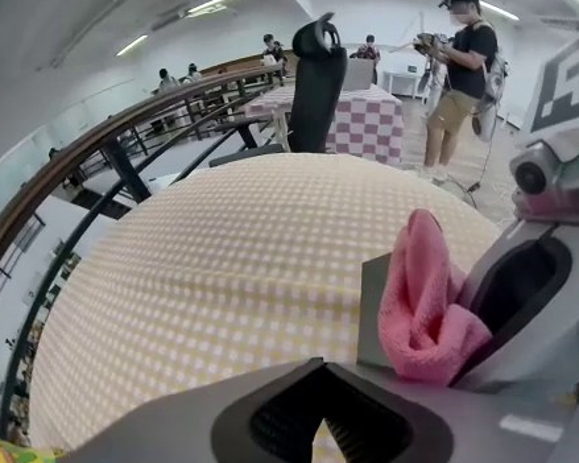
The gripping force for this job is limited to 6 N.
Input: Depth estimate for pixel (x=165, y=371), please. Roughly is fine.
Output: About 195 millimetres.
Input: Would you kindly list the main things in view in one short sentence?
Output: In view are a pink cloth, a yellow checked tablecloth, a purple checked cloth, a dark railing, several people and ceiling lights.
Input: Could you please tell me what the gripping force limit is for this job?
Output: 6 N
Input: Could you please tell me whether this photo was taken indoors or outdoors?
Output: It was taken indoors.
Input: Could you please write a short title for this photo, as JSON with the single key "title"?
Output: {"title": "Pink cloth on a yellow checked tabletop in a busy room"}
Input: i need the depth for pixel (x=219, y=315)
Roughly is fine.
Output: About 233 millimetres.
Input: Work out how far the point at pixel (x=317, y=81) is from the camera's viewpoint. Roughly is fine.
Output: About 732 millimetres.
